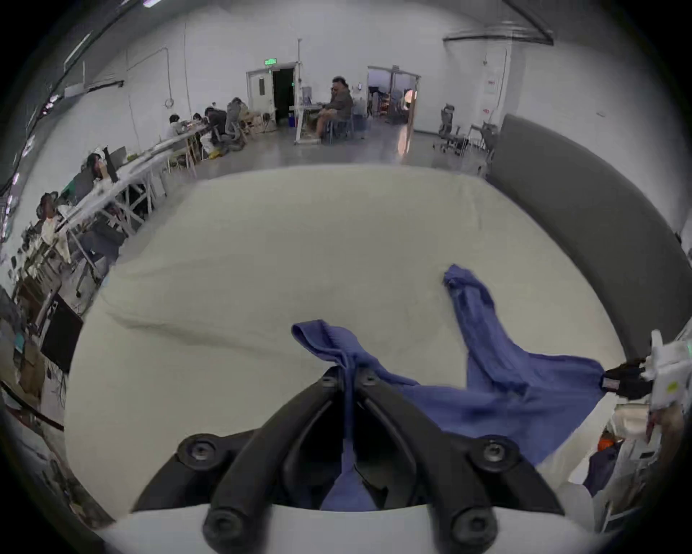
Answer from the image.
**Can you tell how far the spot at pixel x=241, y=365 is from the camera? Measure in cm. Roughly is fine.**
31 cm

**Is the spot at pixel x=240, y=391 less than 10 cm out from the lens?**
No

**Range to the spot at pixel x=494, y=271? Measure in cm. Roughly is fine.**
49 cm

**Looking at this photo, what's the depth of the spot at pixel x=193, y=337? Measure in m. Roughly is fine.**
0.33 m

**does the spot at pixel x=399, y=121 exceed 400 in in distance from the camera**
No

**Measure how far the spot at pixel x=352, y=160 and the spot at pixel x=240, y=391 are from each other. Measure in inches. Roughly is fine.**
124 in

